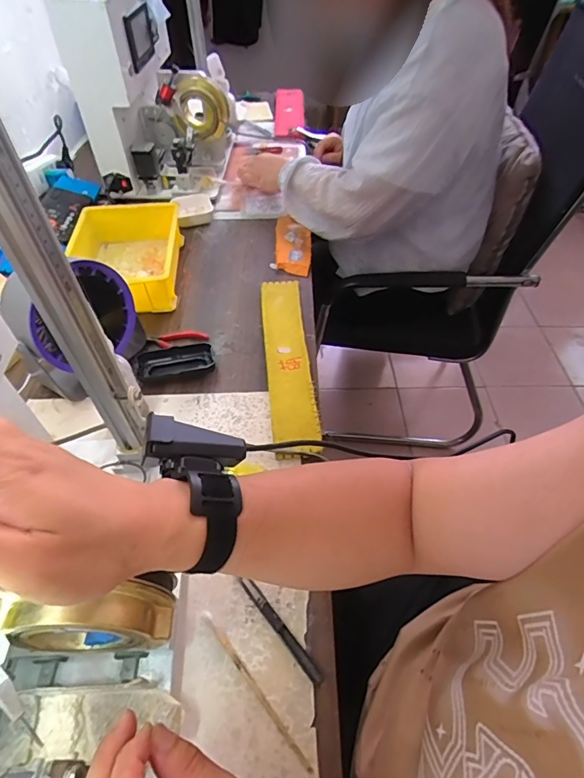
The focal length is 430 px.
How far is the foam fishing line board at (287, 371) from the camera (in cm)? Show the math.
Endpoints: (281, 282), (298, 440)
Real span ≈ 24.0 cm
Span in pixels = √((298 - 281)² + (440 - 282)²) = 159 px
Depth = focal length × real span / span in pixels = 430 × 24.0 / 159 = 64.9 cm
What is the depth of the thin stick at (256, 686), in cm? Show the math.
Endpoints: (203, 612), (313, 775)
Real span ≈ 18.2 cm
Span in pixels = √((313 - 203)² + (775 - 612)²) = 197 px
Depth = focal length × real span / span in pixels = 430 × 18.2 / 197 = 39.7 cm
